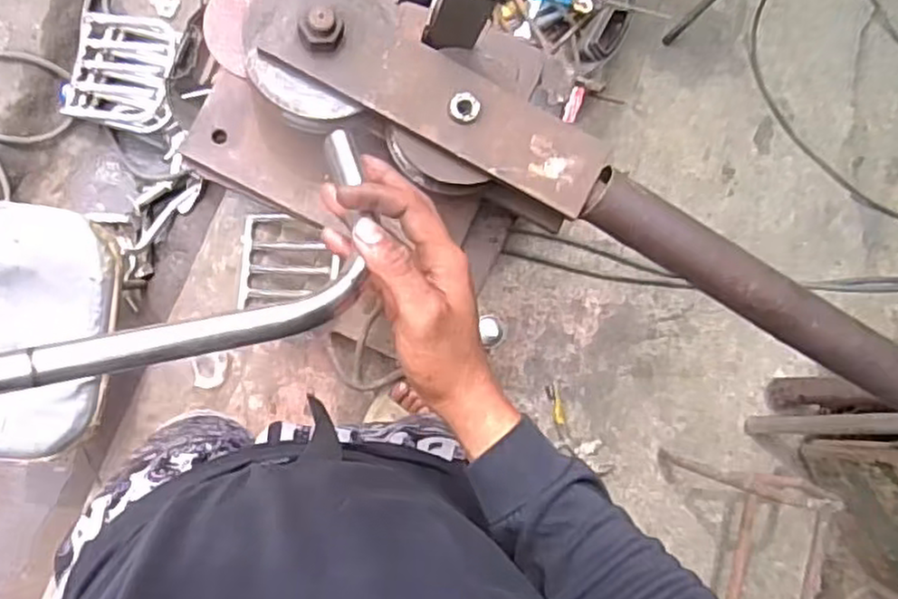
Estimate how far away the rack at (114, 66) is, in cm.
158.0
